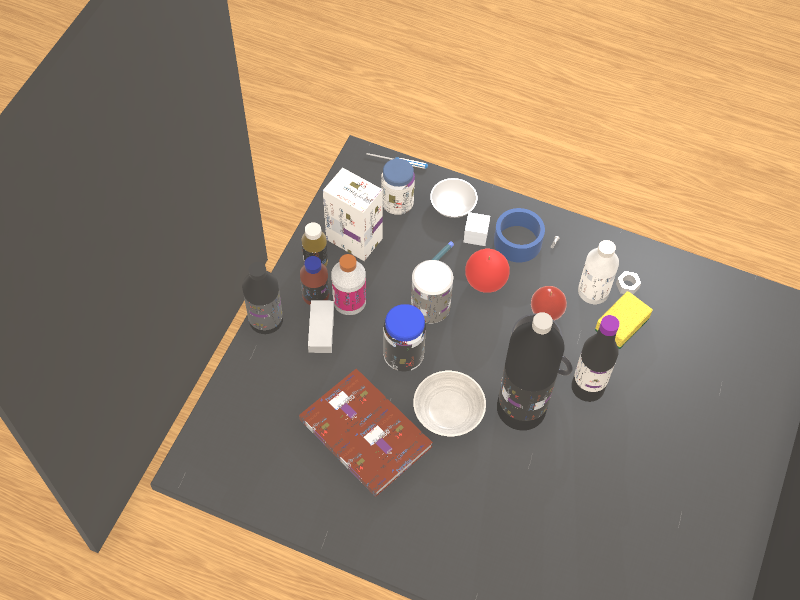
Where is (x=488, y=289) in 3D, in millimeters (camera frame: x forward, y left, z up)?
(2101, -163, 19)

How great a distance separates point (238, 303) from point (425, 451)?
100.6 centimetres

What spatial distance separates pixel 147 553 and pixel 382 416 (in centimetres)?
84.4

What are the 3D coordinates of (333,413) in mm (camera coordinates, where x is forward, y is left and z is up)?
(1989, 116, -198)

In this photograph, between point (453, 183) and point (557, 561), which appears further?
point (453, 183)

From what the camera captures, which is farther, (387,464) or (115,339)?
(115,339)

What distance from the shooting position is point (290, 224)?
299.5 centimetres

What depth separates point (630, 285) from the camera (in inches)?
84.84

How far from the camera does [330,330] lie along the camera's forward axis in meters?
2.067

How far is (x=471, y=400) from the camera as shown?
2017mm

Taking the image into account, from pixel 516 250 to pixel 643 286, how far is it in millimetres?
251

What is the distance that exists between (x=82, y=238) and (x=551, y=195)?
1470 millimetres

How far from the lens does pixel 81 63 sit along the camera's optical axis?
68.72 inches

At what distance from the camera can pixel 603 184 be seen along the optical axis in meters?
3.077

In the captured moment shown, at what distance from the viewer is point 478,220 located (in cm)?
217.5

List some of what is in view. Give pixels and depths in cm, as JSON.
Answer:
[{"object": "bottle", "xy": [598, 273], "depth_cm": 204.4}, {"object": "bowl", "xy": [453, 197], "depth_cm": 224.9}]

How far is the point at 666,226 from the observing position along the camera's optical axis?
3.009 m

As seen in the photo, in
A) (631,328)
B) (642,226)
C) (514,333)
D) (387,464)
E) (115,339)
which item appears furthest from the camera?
(642,226)
